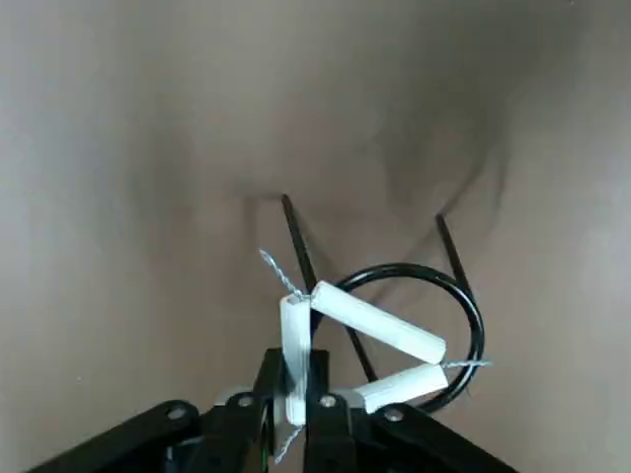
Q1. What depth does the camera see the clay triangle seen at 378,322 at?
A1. 15.5 cm

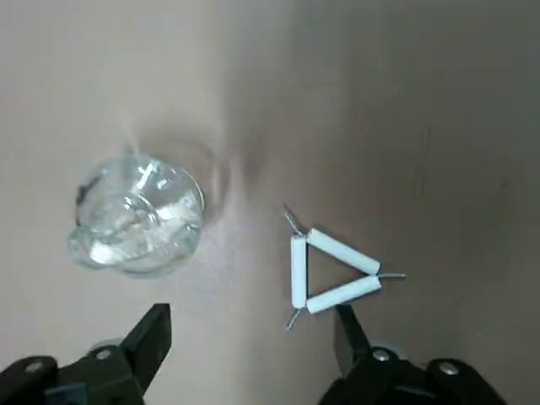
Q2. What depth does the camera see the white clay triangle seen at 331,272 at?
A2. 24.4 cm

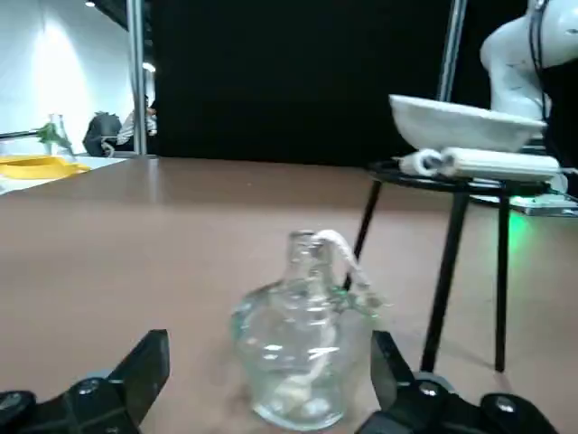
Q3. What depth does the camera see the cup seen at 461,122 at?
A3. 13.1 cm

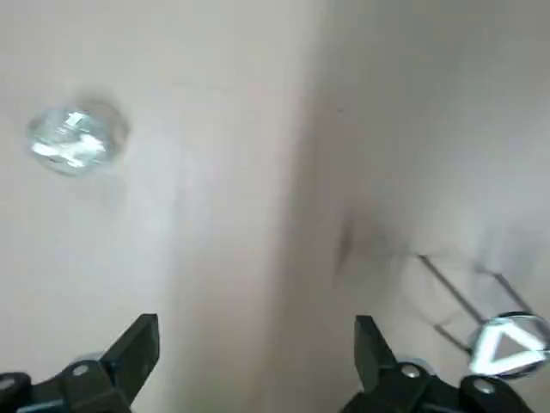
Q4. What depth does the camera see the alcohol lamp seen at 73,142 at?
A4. 40.3 cm

